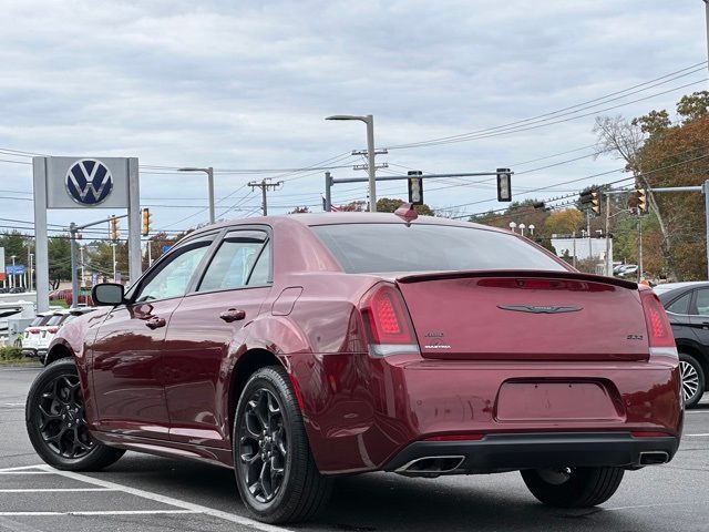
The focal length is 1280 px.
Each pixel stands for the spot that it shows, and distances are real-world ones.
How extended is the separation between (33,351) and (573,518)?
29863mm

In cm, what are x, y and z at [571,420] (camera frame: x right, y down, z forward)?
(97, 69, 573)

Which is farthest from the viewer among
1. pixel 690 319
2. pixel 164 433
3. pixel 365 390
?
pixel 690 319

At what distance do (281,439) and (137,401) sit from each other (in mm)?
1705

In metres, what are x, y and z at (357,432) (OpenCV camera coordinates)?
(0.01, 0.73, 5.62)

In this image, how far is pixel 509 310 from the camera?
5820mm

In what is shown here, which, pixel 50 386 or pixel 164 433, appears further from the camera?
pixel 50 386

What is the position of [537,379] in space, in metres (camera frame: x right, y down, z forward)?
(0.82, 0.51, 5.72)

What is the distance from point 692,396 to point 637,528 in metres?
8.51

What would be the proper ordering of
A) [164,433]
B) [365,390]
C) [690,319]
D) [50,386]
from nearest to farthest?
[365,390] < [164,433] < [50,386] < [690,319]

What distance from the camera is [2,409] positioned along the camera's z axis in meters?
15.7

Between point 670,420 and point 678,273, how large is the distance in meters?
74.3

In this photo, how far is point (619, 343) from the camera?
600cm

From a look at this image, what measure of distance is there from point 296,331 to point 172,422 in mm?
1461

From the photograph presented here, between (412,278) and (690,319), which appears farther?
(690,319)

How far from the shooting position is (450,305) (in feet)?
18.9

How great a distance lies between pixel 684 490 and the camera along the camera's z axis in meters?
7.57

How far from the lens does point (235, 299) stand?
6707 mm

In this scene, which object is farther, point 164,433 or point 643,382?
point 164,433

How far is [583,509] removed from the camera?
6922mm

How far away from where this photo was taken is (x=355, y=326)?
5.69 meters

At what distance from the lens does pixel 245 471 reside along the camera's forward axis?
6.38 meters

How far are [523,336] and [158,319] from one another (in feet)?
8.22
